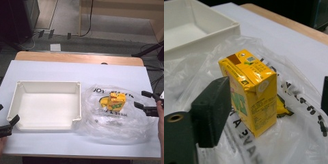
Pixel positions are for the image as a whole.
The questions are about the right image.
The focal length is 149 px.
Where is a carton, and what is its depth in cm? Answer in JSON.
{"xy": [251, 89], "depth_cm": 15.0}
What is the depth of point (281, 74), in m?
0.295
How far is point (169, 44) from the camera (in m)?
0.430
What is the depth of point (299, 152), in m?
0.198
